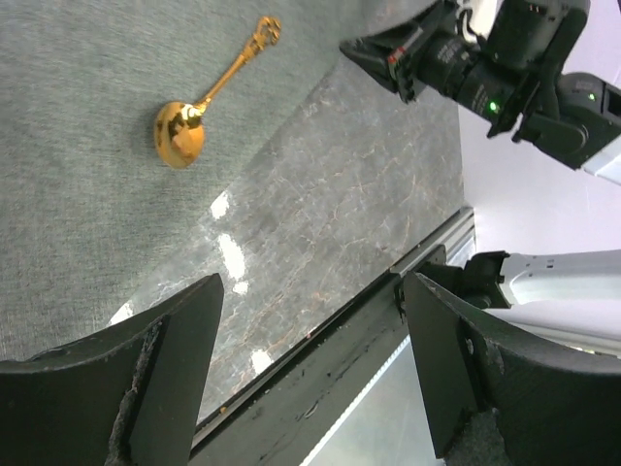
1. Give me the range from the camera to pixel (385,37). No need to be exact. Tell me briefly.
The distance between the lens and pixel (385,37) is 43cm.
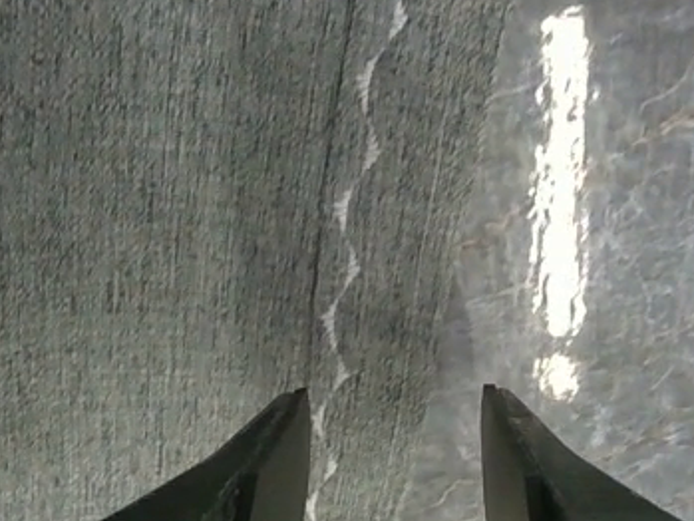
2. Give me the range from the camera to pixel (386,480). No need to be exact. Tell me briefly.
The distance between the lens and pixel (386,480) is 17cm.
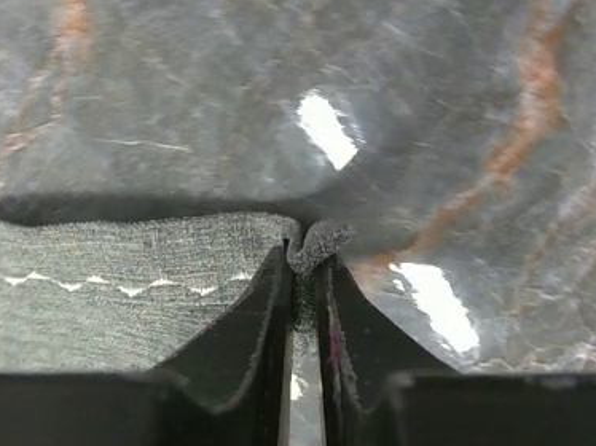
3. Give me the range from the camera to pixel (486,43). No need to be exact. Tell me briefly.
The distance between the lens and pixel (486,43) is 12cm.
